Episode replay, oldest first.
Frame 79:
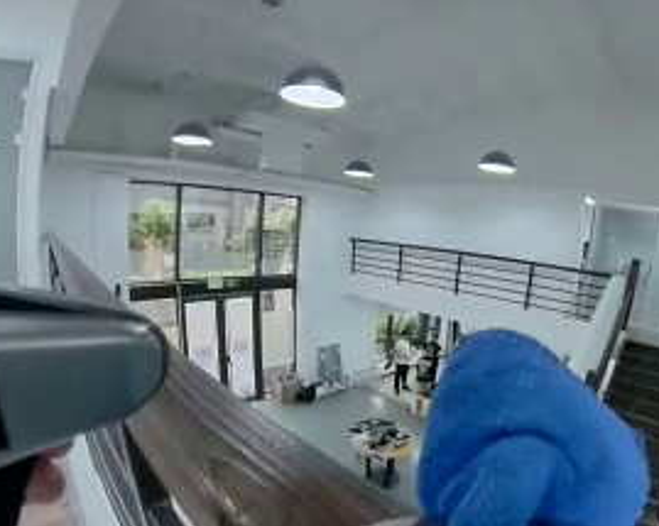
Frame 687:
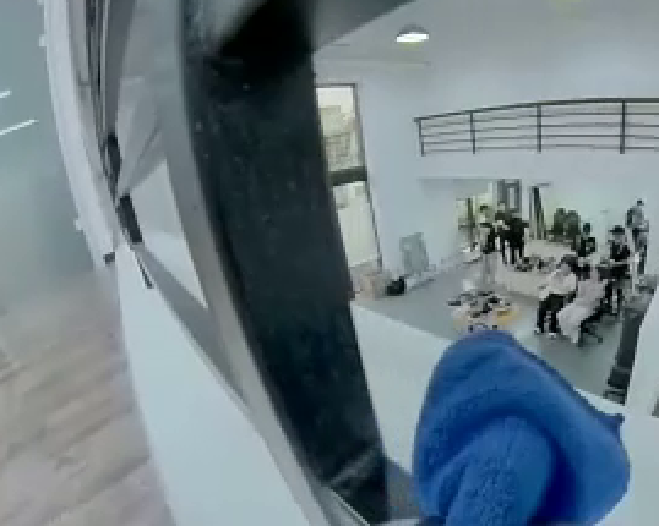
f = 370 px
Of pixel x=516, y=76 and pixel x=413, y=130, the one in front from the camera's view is pixel x=516, y=76.
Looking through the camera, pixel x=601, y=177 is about 15.8 feet away.
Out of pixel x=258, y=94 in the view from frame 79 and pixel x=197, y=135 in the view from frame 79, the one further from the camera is pixel x=258, y=94 in the view from frame 79.
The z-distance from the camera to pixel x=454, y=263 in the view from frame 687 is 29.9 feet.
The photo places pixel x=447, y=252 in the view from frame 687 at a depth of 30.2 feet.
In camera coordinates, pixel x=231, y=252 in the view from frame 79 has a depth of 26.0 feet.
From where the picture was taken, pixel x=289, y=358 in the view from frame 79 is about 29.0 feet away.
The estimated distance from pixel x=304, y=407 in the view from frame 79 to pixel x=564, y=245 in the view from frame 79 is 20.8 feet.
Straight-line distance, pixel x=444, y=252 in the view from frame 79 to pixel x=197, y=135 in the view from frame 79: 15.7 feet.
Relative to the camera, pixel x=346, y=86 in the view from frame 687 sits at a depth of 25.4 feet.
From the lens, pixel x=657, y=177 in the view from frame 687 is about 13.1 feet away.
